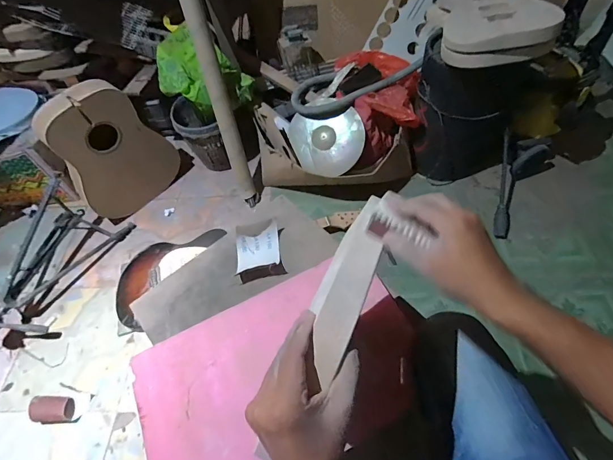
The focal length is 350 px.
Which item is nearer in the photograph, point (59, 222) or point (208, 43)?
point (208, 43)

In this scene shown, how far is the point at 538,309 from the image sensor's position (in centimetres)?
32.4

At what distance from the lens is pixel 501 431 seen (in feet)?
1.607

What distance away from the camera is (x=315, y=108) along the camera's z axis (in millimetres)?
1265

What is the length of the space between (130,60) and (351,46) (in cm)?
93.9

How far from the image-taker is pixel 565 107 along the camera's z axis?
3.790 feet

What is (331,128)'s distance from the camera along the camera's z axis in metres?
1.258

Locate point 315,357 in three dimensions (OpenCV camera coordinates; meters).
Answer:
(0.009, 0.113, 0.322)

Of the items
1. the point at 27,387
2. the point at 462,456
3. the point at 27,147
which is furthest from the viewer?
the point at 27,147

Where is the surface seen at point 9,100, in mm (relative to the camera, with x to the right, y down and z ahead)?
(-1144, -500, 1360)

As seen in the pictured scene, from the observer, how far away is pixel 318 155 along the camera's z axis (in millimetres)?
1276

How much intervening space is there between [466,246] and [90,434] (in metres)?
1.186

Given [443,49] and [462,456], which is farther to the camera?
[443,49]

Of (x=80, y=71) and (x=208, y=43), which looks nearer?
(x=208, y=43)

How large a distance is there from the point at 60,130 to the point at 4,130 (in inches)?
14.82

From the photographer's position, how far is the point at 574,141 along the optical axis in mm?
1302

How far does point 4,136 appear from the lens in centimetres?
128.3

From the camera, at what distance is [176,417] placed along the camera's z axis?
26.54 inches

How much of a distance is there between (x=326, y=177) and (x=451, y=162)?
0.465m

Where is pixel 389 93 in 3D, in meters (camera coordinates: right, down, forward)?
(0.310, -0.510, 1.273)

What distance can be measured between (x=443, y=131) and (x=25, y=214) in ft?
5.526

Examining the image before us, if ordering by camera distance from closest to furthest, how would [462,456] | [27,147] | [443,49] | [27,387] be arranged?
[462,456], [443,49], [27,387], [27,147]

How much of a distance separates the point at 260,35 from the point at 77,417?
1.556 metres
